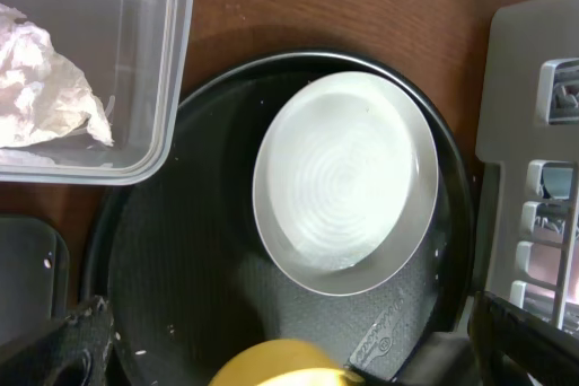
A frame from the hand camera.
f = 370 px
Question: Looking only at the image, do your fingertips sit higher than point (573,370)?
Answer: Yes.

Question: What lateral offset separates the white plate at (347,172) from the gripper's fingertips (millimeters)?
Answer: 48 millimeters to the right.

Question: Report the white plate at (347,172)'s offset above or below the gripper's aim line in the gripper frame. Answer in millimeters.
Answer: 63 millimeters down.

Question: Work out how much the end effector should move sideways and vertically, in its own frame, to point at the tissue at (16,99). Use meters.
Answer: 0.127 meters to the left, 0.034 meters up.

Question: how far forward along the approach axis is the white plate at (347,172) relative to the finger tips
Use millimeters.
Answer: Approximately 231 millimeters.

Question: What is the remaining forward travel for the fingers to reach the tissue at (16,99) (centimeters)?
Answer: Approximately 9.6 centimeters.

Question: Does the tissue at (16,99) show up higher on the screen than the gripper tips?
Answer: Yes.

